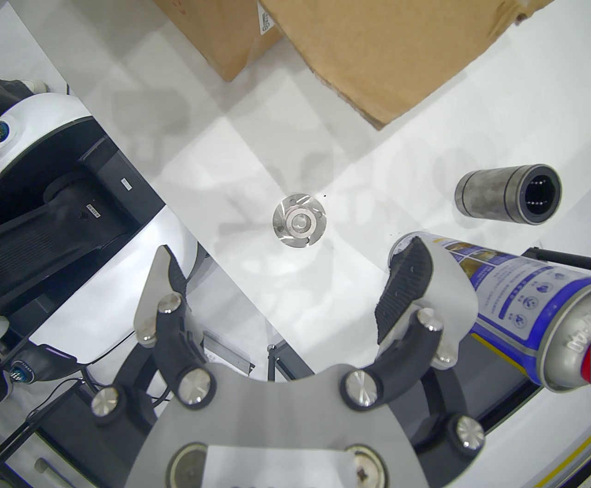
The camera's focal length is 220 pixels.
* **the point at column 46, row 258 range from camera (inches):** 19.4
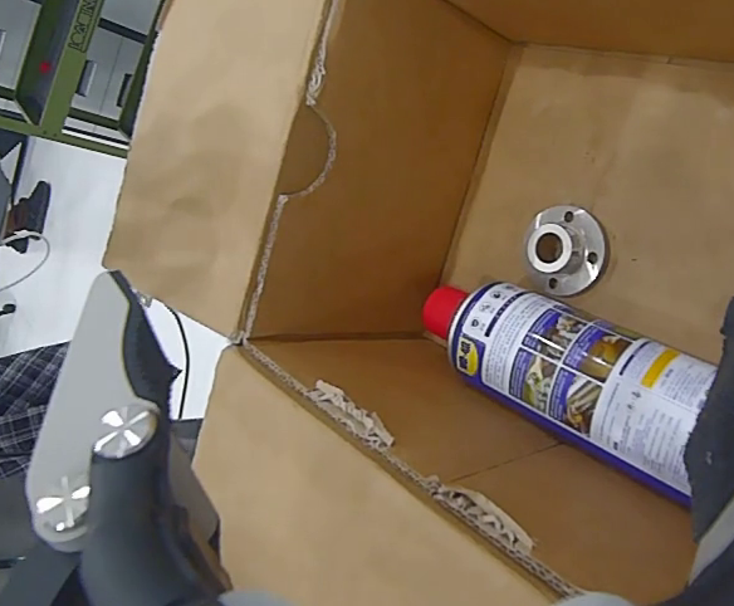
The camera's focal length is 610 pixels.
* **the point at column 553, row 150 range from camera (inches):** 14.3
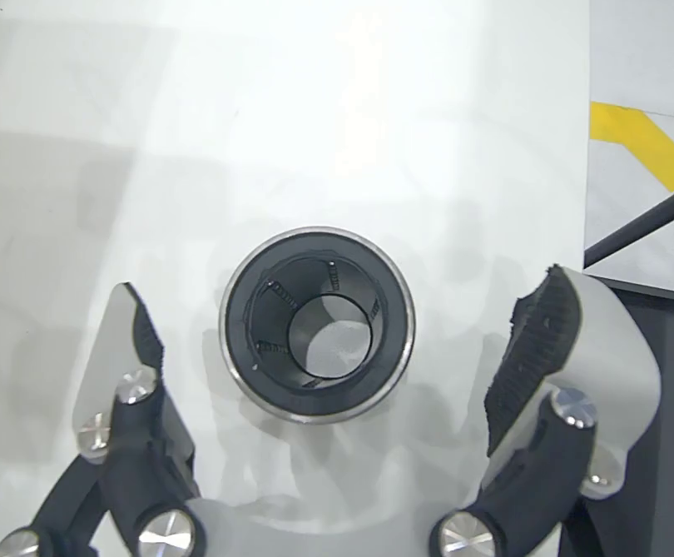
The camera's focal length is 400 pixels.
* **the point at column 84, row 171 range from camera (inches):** 7.5
